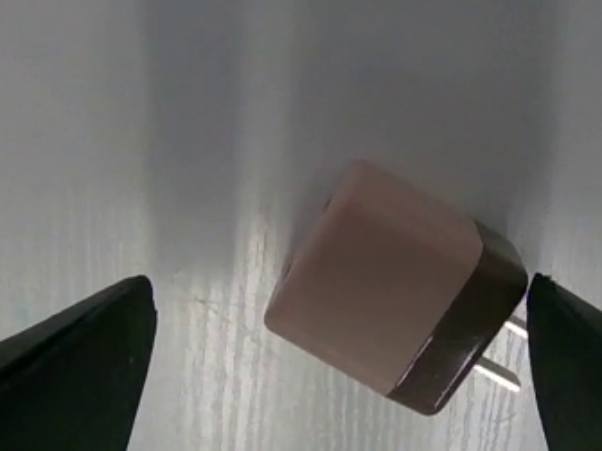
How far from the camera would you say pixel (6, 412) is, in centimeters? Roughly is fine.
Close to 9 centimeters.

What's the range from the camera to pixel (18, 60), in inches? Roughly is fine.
Estimated at 6 inches.

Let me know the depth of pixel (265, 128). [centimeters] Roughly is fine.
16 centimeters or so.

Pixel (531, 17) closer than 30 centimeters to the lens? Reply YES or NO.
YES

